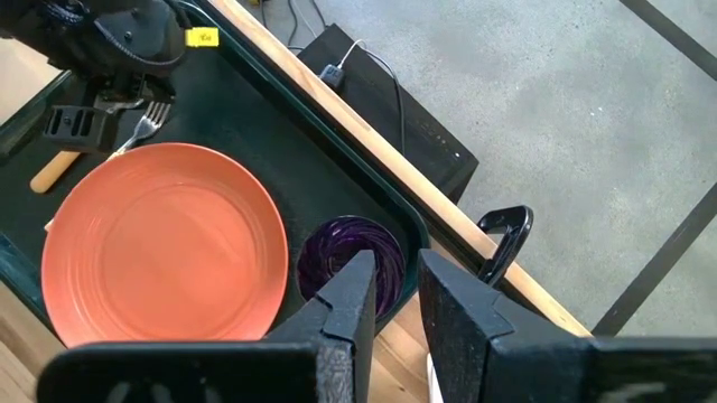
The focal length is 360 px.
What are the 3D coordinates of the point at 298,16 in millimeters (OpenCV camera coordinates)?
(-250, -692, 1343)

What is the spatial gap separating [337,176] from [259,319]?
175mm

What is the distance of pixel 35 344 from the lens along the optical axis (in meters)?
0.391

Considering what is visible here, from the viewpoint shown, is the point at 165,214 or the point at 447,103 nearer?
the point at 165,214

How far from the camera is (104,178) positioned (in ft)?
1.245

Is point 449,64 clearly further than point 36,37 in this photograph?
Yes

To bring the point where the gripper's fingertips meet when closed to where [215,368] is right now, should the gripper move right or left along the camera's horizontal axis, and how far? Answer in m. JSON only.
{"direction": "left", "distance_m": 0.025}

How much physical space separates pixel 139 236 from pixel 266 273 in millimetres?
149

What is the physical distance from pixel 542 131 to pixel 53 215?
1386mm

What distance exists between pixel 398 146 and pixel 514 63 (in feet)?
2.783

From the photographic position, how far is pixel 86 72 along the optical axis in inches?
11.60

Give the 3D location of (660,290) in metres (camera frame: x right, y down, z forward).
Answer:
(1.040, 0.313, 1.266)

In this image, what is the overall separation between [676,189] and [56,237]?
173.4cm

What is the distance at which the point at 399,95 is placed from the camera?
80.4cm

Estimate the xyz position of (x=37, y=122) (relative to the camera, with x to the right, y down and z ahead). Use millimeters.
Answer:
(-371, -90, 406)

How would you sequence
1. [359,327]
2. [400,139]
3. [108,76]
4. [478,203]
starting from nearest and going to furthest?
[359,327]
[108,76]
[400,139]
[478,203]

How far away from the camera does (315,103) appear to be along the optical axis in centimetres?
41.3

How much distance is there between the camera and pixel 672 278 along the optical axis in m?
1.273

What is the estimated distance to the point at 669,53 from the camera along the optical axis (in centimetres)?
137.5

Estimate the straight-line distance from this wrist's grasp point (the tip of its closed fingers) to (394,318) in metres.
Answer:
0.310

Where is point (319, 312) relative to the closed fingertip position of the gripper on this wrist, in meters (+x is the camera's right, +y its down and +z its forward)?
(-0.019, 0.002, -0.043)

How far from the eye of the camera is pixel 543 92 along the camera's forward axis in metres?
1.343

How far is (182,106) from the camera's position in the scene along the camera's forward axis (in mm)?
422

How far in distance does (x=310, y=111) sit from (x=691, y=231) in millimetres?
1537

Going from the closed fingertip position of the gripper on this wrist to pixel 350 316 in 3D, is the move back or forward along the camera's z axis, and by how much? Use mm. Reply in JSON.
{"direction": "back", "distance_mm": 44}

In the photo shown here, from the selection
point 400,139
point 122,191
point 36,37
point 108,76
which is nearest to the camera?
point 36,37

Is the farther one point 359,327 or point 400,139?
point 400,139
